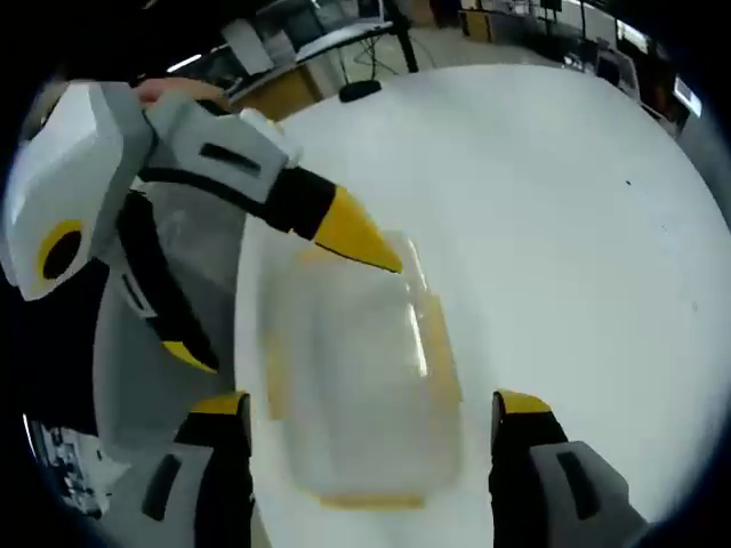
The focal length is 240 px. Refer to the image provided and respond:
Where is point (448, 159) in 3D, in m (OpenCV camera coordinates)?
(0.100, -0.158, 0.271)

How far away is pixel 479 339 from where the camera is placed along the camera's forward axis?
183mm

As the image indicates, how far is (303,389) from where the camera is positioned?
0.21 m

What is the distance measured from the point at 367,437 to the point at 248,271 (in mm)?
248

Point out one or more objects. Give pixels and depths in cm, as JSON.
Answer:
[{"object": "container", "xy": [360, 377], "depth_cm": 20.1}]

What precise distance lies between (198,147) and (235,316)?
255 mm

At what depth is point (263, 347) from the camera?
0.24 metres

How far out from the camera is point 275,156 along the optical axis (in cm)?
7.4

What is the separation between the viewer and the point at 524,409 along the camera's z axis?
71mm

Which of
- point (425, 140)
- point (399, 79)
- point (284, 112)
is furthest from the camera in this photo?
point (284, 112)

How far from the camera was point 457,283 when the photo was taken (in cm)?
20.8

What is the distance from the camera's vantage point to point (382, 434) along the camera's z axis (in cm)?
17.4

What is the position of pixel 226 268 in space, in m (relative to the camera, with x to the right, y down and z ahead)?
(-0.213, -0.019, 0.314)

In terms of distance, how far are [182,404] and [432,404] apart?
267 mm

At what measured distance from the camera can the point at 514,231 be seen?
0.684 ft

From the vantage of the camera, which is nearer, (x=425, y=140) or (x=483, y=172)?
(x=483, y=172)

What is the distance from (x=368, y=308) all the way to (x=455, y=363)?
9.3 cm

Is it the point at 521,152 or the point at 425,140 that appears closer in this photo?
the point at 521,152
